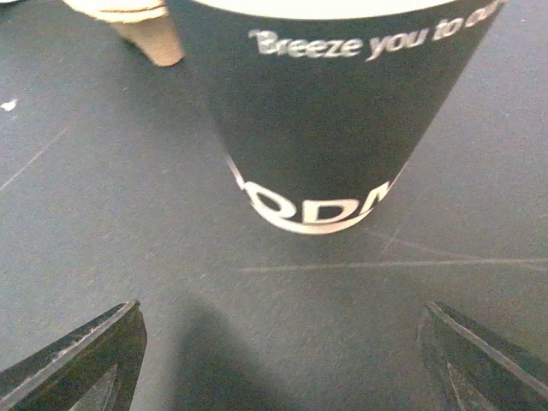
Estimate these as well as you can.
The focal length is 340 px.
What's farther from the viewpoint: the spot at pixel x=226, y=239 or the spot at pixel x=136, y=31?
My answer is the spot at pixel x=136, y=31.
how far away is the spot at pixel x=159, y=299 from the camera in this shot
Roughly 12.2 centimetres from the viewpoint.
Give the depth of the spot at pixel x=127, y=321 relative to the camera.
Depth: 8.4 centimetres.
Which is closer to where the photo was taken from, the spot at pixel x=459, y=172 or the spot at pixel x=259, y=136?
The spot at pixel x=259, y=136 is closest.
Tell me the distance between the spot at pixel x=259, y=136 and the spot at pixel x=159, y=299.
Around 7.5 centimetres, point to point.
Where along the depth axis is the spot at pixel x=310, y=149, counting from the camera?
It's roughly 8.0 centimetres from the lens.
